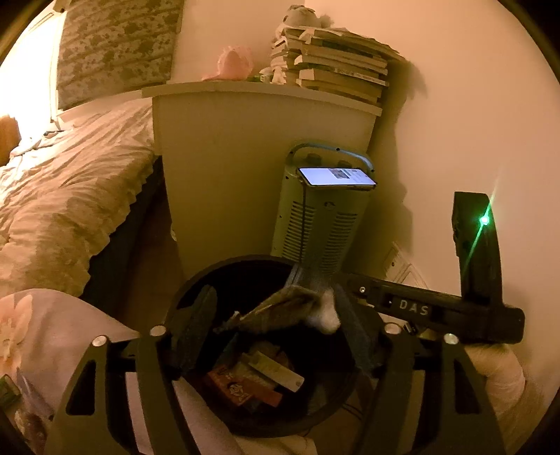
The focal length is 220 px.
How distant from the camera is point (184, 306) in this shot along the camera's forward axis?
0.278m

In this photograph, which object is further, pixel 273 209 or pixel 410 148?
pixel 273 209

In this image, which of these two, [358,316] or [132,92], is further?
[132,92]

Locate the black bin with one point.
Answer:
(209, 280)

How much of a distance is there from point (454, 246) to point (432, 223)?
78 millimetres

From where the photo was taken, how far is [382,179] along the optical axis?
0.540 m

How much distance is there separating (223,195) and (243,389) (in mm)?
474

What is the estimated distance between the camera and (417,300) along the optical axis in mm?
113

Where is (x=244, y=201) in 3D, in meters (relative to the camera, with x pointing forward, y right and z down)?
(0.595, -0.087, -0.091)

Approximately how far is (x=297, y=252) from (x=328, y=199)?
160mm

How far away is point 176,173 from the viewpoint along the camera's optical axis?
50.0 centimetres

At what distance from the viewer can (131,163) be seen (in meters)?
0.703

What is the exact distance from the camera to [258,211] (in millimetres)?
625

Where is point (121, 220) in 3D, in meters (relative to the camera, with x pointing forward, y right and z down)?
(0.625, -0.543, -0.048)

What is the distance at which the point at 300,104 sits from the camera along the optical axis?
44.2cm

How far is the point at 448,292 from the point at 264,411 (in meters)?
0.452

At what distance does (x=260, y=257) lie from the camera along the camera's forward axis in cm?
35.7

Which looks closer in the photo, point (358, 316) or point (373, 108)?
point (358, 316)
